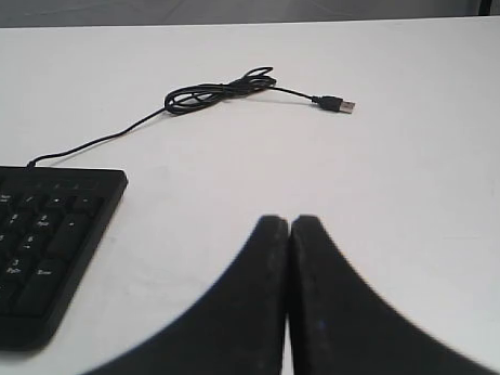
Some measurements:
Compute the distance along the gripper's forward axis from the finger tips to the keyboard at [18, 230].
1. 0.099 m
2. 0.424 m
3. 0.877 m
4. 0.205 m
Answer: 4
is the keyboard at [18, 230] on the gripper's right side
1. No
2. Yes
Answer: 1
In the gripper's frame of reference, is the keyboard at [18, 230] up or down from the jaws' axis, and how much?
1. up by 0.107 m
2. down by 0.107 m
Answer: 2
